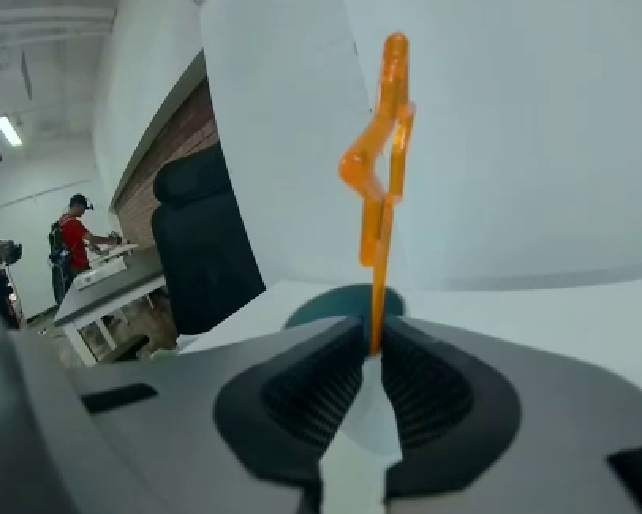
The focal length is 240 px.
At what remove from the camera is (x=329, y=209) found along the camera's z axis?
38.5 centimetres

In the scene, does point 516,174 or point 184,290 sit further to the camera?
point 184,290

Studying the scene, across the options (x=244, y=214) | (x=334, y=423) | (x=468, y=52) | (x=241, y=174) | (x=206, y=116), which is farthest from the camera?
(x=206, y=116)

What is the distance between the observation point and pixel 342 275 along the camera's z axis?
0.435 m

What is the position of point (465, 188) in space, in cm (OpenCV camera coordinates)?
(27.3, -12.2, 38.5)

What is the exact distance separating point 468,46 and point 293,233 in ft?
1.580

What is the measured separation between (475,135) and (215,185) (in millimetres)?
729

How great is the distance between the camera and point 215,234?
2.427 ft

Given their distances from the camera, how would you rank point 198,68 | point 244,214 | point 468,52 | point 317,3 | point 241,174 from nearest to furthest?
point 317,3 < point 468,52 < point 241,174 < point 244,214 < point 198,68

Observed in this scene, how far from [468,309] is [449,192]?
0.818 feet

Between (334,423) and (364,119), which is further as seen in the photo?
(364,119)

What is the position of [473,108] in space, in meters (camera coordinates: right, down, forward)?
(0.261, -0.253, 0.306)

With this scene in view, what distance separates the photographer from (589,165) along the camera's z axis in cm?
22.2

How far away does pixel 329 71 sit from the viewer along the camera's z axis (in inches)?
10.80

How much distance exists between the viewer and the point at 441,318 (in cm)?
27.2

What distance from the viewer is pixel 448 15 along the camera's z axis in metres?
0.243

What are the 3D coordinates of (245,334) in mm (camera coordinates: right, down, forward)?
(-119, 123, 386)

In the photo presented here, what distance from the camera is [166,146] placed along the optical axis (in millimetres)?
1188

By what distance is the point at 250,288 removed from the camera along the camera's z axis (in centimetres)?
72.2

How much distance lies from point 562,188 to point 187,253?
3.304ft

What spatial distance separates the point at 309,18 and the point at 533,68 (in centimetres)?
38.0

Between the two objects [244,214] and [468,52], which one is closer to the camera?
[468,52]

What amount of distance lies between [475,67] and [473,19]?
91mm
